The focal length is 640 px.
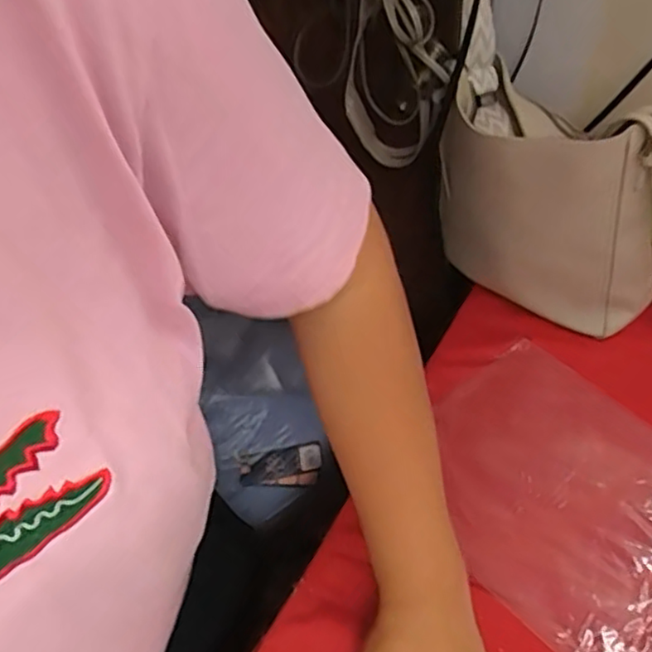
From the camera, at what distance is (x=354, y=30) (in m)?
0.704

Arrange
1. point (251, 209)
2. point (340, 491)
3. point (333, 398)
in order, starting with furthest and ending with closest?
point (340, 491), point (333, 398), point (251, 209)

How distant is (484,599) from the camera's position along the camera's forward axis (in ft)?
1.534

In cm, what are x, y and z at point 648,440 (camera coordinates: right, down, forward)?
(29.4, 10.3, 54.7)

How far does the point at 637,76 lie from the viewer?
775 mm

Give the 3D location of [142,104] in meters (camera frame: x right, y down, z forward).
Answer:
(-0.062, -0.075, 0.243)

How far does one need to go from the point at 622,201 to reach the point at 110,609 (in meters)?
0.505

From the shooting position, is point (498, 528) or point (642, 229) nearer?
point (498, 528)

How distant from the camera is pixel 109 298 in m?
0.255

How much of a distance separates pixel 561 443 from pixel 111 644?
1.348 feet

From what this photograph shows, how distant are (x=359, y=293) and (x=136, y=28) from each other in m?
0.201

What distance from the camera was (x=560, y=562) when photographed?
1.586 feet

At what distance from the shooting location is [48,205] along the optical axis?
229mm

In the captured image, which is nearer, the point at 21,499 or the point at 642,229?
the point at 21,499

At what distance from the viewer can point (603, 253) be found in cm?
60.0

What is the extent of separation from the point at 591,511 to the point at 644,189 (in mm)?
280

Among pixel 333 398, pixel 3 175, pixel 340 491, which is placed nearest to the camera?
pixel 3 175

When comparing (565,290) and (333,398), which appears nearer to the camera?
(333,398)

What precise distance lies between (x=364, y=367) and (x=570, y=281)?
0.330 meters

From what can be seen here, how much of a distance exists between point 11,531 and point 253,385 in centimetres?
72.8

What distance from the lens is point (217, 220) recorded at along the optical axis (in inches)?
11.71

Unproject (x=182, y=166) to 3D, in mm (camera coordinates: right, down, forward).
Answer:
(-55, -61, 272)

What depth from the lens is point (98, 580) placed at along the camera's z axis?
266 mm
